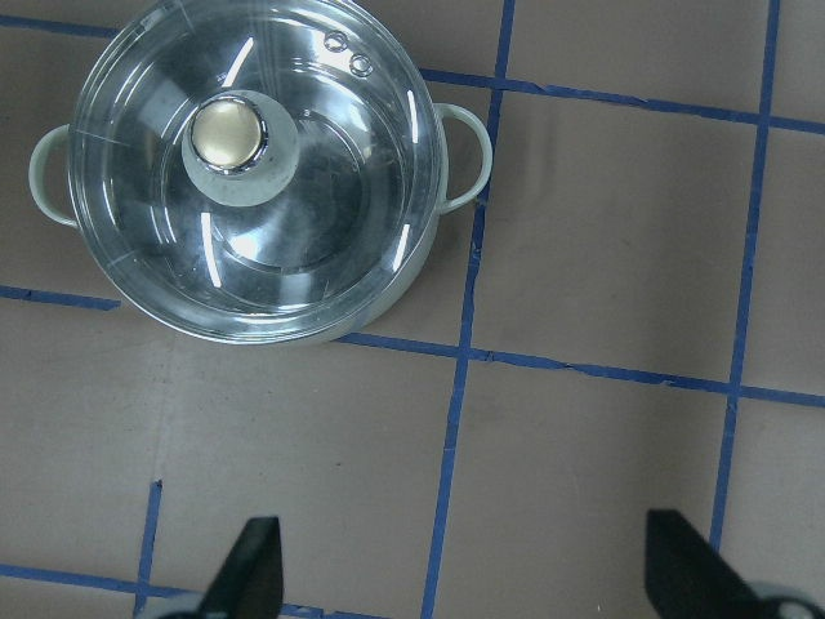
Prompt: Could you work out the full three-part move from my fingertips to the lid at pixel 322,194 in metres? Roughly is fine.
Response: left: 0.09m; up: 0.11m; forward: 0.34m

